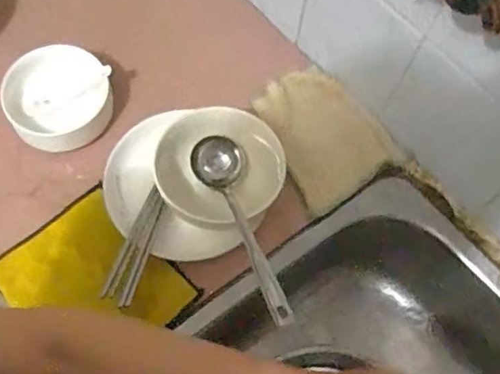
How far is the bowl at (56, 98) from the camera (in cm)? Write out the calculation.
Edges: (0, 98), (113, 98)
True size ~ 13.6 cm
Apparent size = 113 - 0 = 113 px
Focal length ~ 520 px
Depth = focal length * true size / apparent size = 520 * 13.6 / 113 = 62.6 cm
